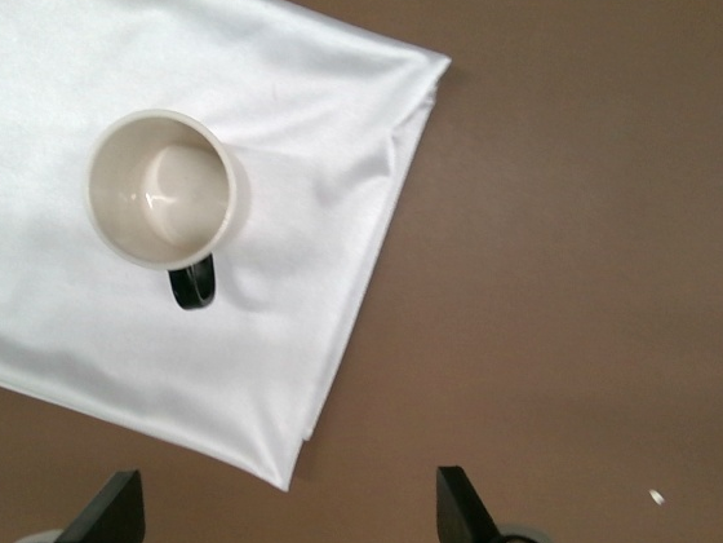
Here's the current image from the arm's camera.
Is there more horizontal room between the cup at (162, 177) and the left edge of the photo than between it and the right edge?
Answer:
No
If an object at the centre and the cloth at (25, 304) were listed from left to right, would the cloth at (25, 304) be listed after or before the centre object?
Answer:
Before
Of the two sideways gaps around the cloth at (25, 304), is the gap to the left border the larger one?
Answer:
No
